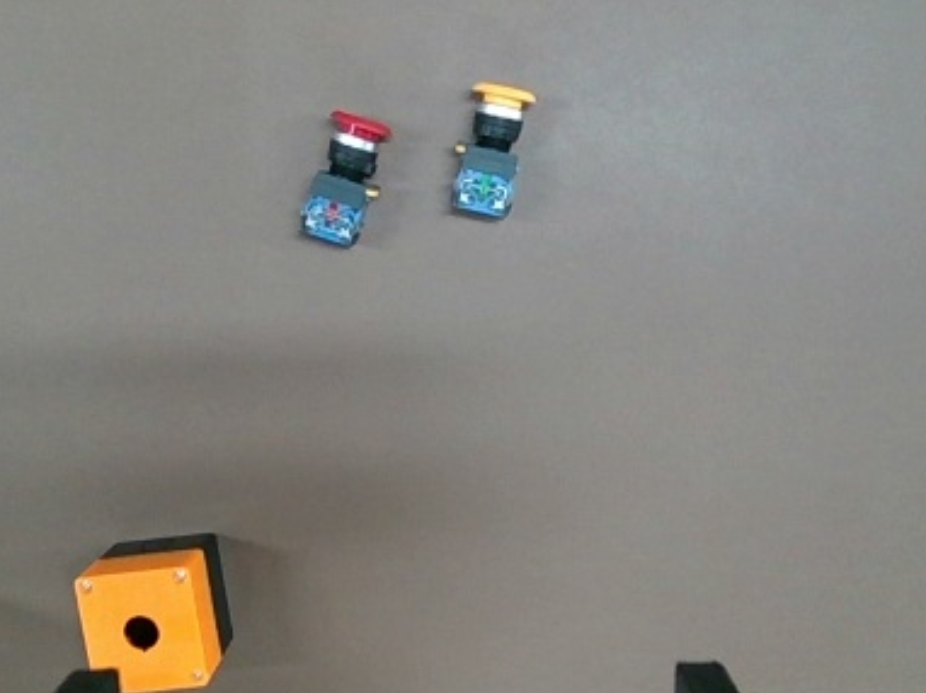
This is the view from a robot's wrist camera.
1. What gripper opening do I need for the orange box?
8.8 cm.
